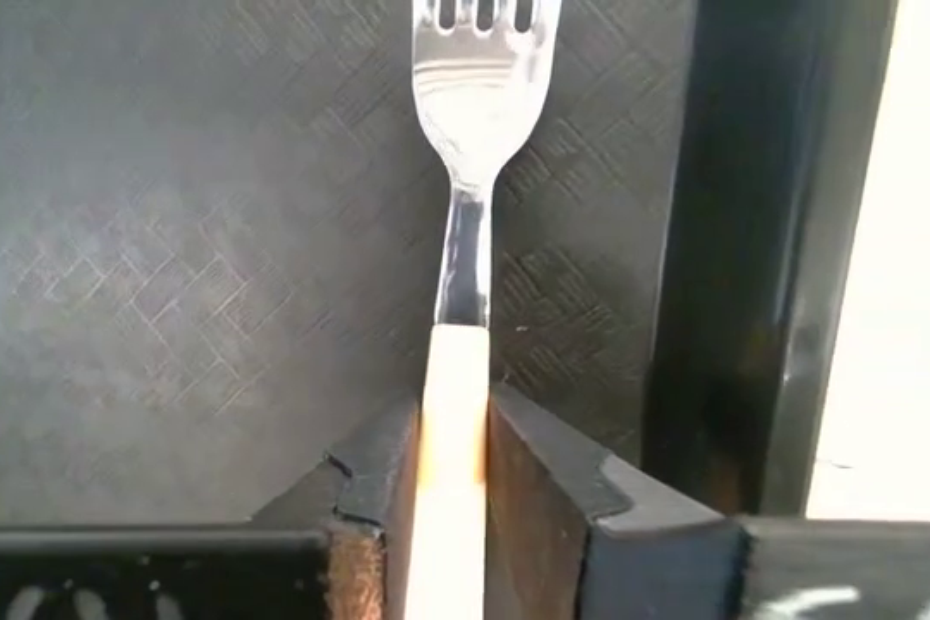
The end effector reaches the fork near (x=481, y=68) with its fingertips after moving 0 cm right, 6 cm up and 1 cm forward.
Pointing the fingers straight at the tan handle near (x=450, y=502) calls for a shift of 0 cm left and 1 cm down.
Along the camera's viewing axis, the tan handle near (x=450, y=502) is 10 cm out.
